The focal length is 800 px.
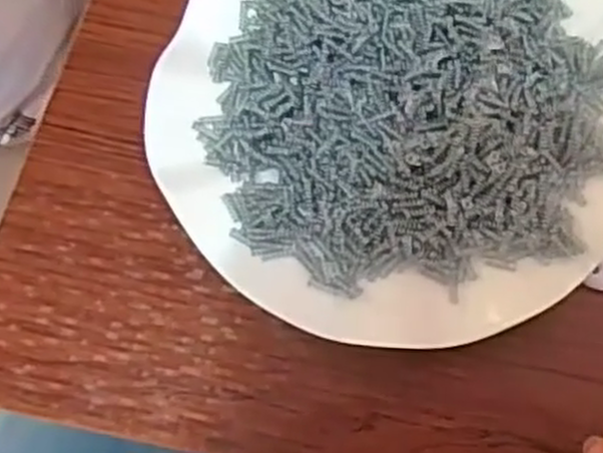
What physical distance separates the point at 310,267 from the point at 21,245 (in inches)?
4.55

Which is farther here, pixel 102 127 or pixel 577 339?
pixel 102 127

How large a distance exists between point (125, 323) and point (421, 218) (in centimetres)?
11.8

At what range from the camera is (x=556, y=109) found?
0.973ft

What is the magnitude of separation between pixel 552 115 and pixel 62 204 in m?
0.194

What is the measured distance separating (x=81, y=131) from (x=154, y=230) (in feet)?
0.161

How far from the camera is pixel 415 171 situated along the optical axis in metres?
0.302

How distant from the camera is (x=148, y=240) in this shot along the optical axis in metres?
0.332

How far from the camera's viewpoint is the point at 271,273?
0.294 metres

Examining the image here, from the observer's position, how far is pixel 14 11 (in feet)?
2.216

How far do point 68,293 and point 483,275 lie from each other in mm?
158

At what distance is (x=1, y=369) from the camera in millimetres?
321

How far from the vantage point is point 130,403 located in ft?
1.033

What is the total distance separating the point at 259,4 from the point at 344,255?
0.108 meters

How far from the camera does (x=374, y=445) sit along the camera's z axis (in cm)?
29.8

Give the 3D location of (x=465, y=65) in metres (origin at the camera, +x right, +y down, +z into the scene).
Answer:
(0.064, -0.063, 0.305)

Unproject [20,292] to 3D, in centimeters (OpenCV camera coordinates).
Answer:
(-10.4, 2.4, 32.9)

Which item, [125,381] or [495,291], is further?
[125,381]

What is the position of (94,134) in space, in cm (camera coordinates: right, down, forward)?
(-8.1, -3.8, 34.0)

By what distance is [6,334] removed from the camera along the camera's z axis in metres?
0.325
